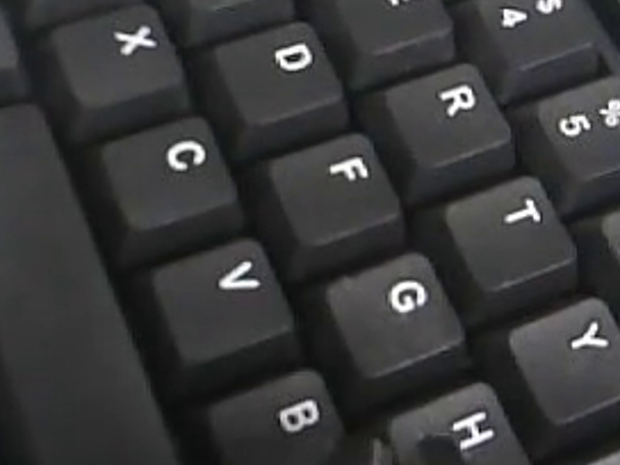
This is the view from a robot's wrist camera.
The z-distance from the camera to point 584,333 is 14cm.
From where the picture was taken, point 94,251 is about 14cm away.
Seen from the camera, point 529,418 lies at a depth of 13cm.
